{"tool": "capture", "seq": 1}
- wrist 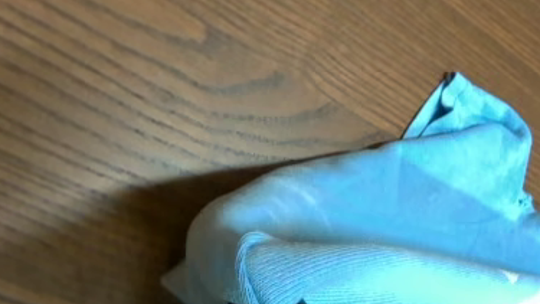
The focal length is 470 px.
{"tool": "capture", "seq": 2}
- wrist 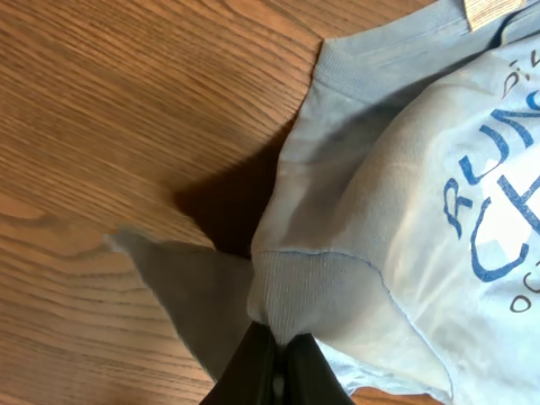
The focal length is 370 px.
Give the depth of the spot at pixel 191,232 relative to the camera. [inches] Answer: 8.8 inches
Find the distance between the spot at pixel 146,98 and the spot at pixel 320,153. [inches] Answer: 4.1 inches
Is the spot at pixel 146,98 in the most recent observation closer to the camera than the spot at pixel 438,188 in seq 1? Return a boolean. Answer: True
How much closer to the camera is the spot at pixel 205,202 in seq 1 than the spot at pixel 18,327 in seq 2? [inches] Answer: 1.3 inches
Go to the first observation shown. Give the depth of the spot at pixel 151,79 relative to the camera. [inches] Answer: 7.5 inches
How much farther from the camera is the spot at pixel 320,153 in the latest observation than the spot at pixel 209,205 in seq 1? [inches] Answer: 1.3 inches
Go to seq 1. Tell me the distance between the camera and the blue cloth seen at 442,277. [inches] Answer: 8.3 inches
